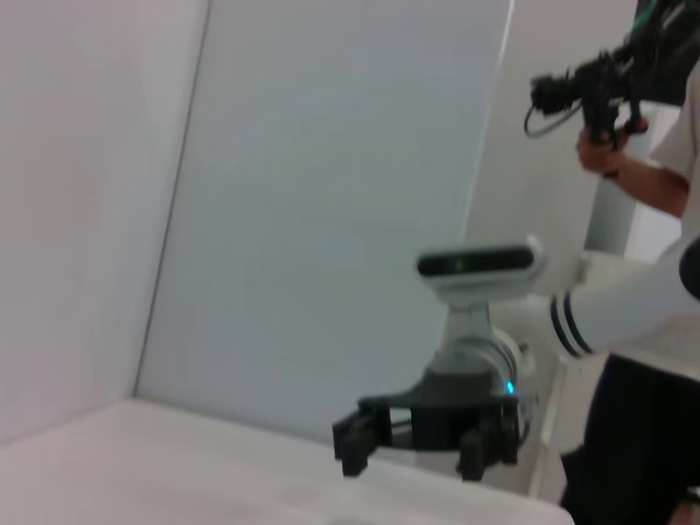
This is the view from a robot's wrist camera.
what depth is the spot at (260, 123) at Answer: 84.8 cm
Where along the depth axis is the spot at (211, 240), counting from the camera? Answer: 86.5 cm
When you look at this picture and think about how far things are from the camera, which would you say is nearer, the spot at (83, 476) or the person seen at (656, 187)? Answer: the spot at (83, 476)
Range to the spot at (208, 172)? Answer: 85.8 cm
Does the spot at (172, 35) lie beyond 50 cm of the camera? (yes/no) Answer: yes
